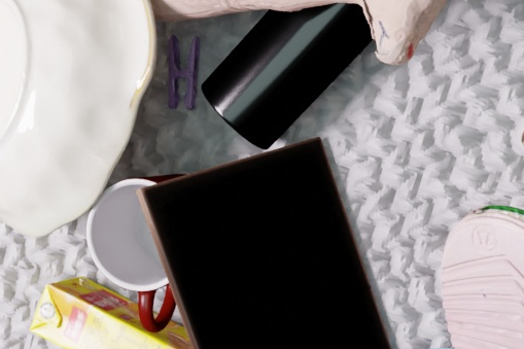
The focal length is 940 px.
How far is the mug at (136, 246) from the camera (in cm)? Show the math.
Endpoints: (159, 175), (153, 333)
True size ≈ 10.8 cm
Size in pixels = sqrt((159 - 153)^2 + (333 - 175)^2) = 158 px
Distance = focal length * true size / size in pixels = 940 * 10.8 / 158 = 64.3 cm
